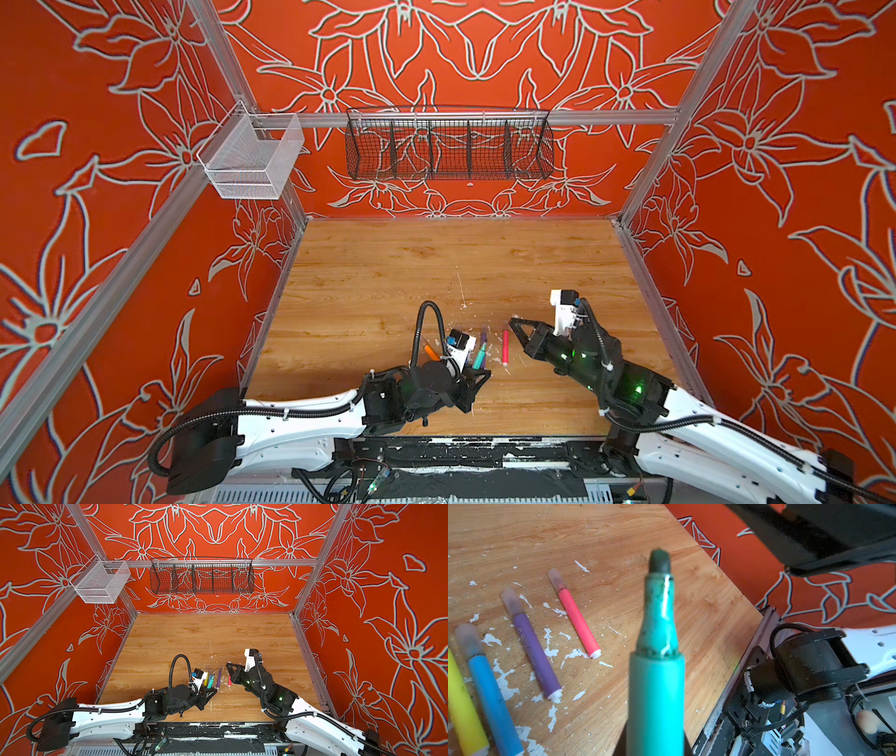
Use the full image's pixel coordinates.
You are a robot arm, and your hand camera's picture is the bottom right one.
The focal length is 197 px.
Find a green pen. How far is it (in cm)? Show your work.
Pixel: (656, 690)
Opposite edges: (629, 673), (684, 674)
Apparent span = √((684 − 629)² + (674 − 673)²) = 55 px
Physical span ≈ 1.4 cm
Distance = focal length × physical span / apparent span = 197 × 1.4 / 55 = 5.0 cm
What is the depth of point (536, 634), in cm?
22.6
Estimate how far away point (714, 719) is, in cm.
29.5
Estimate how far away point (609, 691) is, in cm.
24.1
